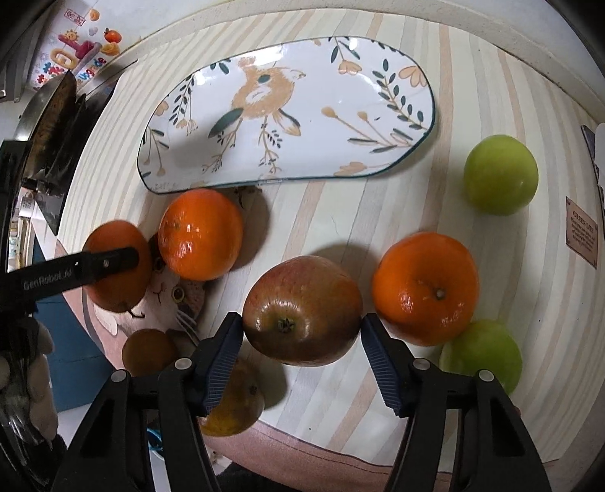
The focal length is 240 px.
Q: what is distance of the bird-patterned oval plate at <379, 96> to the camera
(in cm)
A: Approx. 15.5cm.
Q: What's the range from the camera to the spot at pixel <327, 322> in cm?
A: Approx. 9.7cm.
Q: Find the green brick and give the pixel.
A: I'd need a view that shows the green brick, and this one doesn't.
